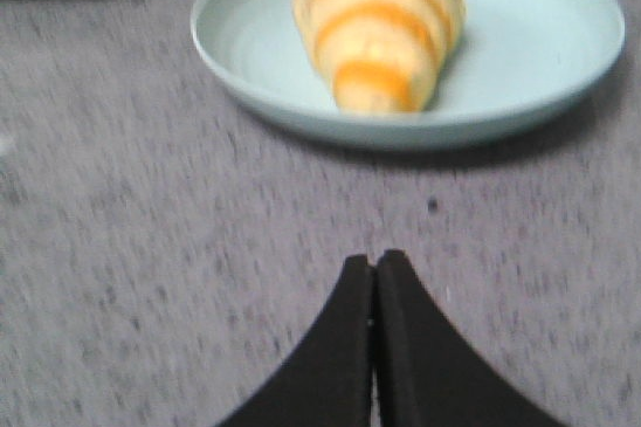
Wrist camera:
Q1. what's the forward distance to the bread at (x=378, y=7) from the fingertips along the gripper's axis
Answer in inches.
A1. About 6 in, forward only.

